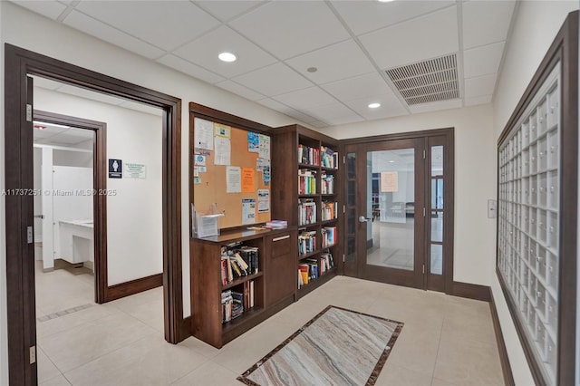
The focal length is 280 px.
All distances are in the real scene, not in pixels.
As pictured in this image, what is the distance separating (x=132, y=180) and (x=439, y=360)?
416 cm

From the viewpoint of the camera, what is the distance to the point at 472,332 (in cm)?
281

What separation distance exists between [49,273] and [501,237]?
667 centimetres

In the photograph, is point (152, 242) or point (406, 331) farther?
point (152, 242)

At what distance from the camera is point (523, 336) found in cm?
149

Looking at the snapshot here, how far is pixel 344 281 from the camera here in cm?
445

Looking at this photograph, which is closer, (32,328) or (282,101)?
(32,328)

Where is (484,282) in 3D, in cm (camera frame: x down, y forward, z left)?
(116, 365, -253)

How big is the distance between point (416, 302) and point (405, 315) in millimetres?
501

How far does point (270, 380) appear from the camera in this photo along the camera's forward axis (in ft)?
6.91

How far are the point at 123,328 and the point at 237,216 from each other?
64.3 inches

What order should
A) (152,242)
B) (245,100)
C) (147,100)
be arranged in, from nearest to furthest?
(147,100), (245,100), (152,242)

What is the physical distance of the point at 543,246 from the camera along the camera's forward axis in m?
1.18

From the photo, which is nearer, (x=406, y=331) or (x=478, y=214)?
(x=406, y=331)

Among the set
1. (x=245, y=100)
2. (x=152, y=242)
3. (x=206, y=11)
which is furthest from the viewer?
(x=152, y=242)

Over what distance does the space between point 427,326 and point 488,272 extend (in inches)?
53.8

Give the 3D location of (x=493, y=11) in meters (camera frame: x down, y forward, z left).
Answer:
(-1.16, 1.79, -1.30)

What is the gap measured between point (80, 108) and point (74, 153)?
152 inches

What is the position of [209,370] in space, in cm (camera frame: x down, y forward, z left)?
(141, 223, 64)

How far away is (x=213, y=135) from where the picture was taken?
10.1 feet

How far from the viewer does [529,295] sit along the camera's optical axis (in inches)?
55.2

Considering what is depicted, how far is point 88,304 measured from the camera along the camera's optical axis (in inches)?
138

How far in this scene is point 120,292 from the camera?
3723 mm
